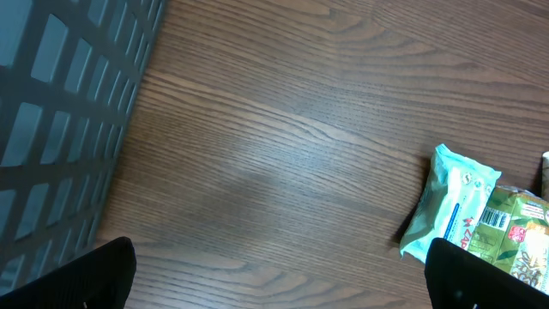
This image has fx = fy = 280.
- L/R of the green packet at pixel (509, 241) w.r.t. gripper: Right.
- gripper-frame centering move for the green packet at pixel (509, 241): Right 0.25 m and down 0.14 m.
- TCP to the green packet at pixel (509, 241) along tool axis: 0.15 m.
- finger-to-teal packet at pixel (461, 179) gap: 0.27 m.
